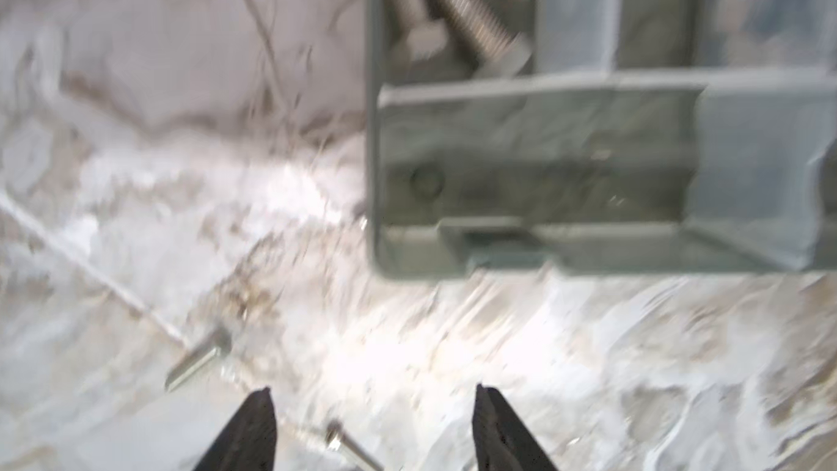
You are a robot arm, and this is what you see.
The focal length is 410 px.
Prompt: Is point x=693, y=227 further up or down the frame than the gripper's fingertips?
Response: Up.

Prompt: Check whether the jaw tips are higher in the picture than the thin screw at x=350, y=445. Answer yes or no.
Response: Yes.

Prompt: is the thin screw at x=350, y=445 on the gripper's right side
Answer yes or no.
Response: No.

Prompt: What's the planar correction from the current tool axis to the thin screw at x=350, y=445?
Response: 1.2 centimetres left; 11.7 centimetres down.

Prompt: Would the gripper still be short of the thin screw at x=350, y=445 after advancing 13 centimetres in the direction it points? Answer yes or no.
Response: No.

